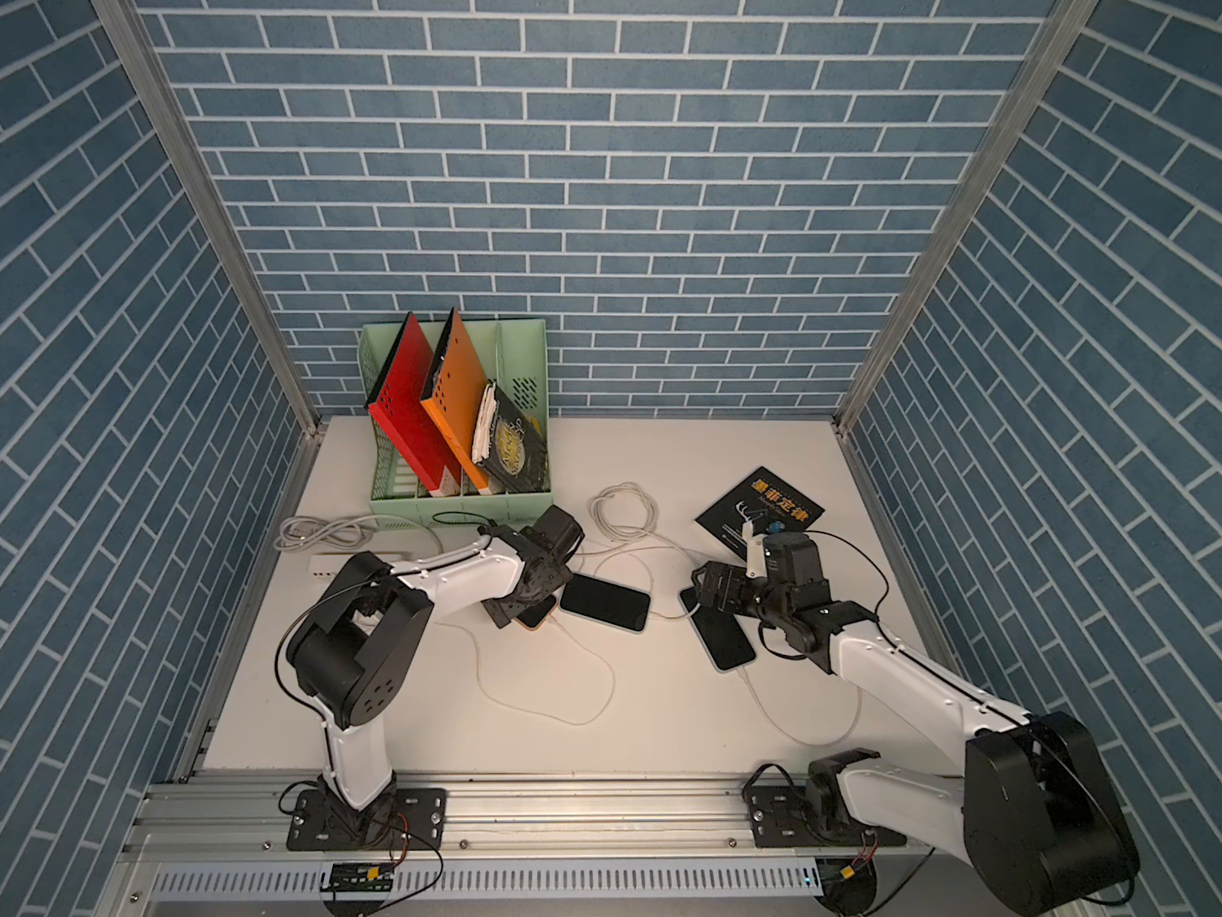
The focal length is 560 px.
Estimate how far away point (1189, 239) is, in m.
0.594
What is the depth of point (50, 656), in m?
0.622
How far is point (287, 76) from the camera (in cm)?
77.1
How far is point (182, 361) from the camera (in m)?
0.848
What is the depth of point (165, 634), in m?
0.805
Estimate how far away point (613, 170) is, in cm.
86.4
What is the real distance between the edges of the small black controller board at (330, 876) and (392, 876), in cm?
8.2
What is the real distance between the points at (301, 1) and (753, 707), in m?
1.149
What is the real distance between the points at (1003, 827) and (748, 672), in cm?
47.2
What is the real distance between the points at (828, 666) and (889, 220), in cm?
74.8
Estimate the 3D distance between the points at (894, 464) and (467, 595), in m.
0.936
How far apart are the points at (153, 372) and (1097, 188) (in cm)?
124.9
